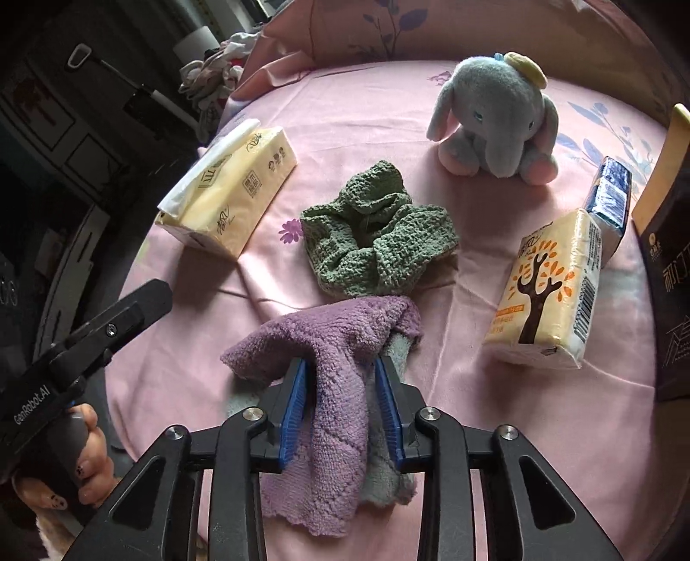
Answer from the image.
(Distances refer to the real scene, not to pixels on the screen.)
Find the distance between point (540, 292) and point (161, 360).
They're about 11 inches apart.
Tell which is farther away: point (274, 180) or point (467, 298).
It's point (274, 180).
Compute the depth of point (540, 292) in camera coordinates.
4 inches.
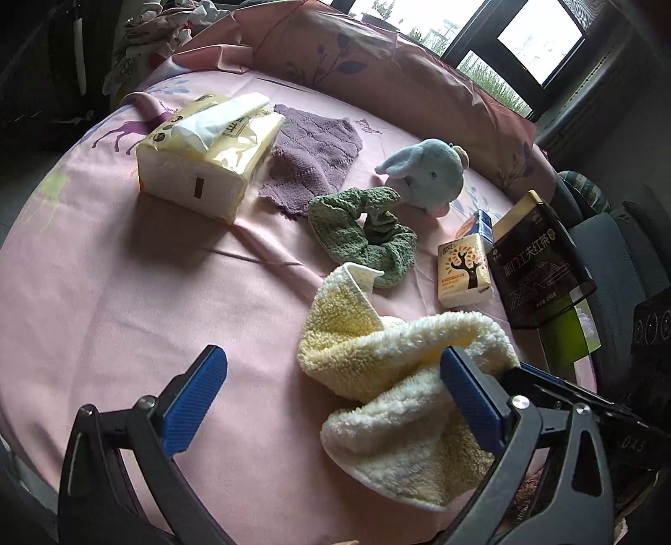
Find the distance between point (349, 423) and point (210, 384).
They're about 3 inches apart.
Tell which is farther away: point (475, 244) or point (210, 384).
It's point (475, 244).
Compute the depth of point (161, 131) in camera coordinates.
5 inches.
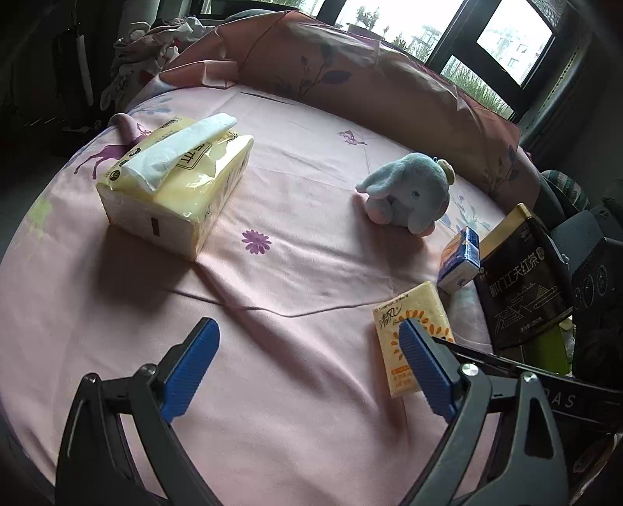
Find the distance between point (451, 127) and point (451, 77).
They're about 34 inches apart.
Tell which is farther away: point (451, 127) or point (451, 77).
It's point (451, 77).
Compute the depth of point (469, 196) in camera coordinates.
18 inches.
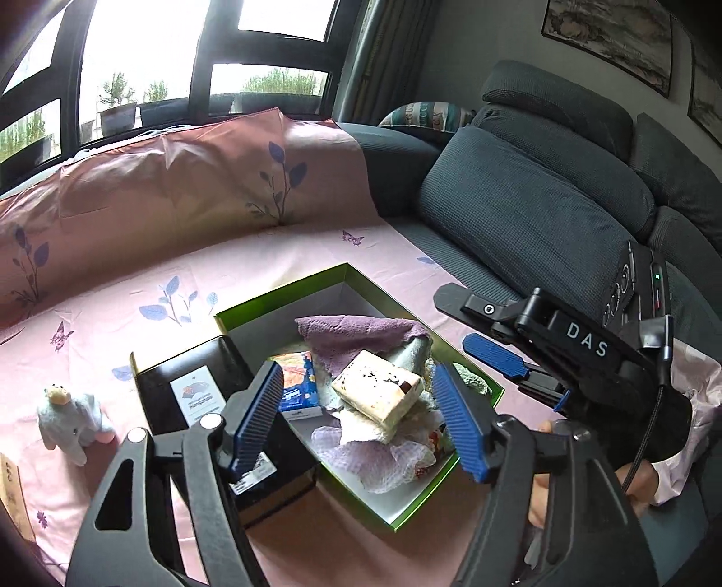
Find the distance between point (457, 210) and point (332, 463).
They're about 27 inches apart.
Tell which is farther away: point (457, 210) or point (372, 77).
It's point (372, 77).
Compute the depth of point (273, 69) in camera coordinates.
36 inches.
